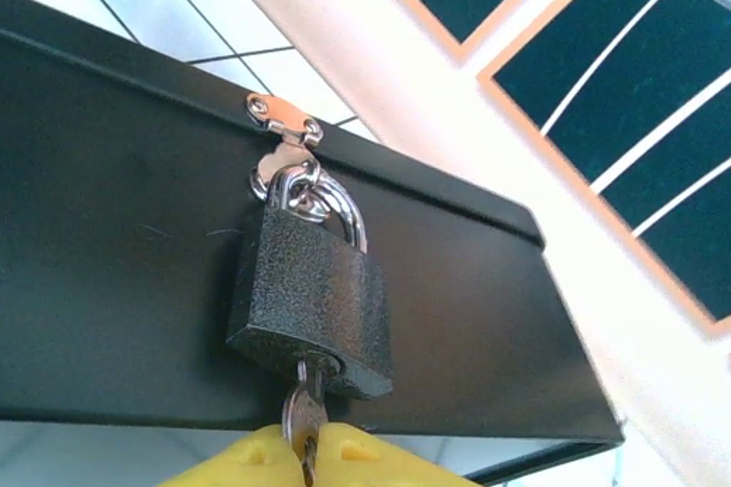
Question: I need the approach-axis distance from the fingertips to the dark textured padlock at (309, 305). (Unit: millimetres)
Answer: 17 mm

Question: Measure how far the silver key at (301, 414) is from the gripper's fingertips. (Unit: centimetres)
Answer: 0.9 cm

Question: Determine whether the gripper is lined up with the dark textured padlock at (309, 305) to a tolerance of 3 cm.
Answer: Yes

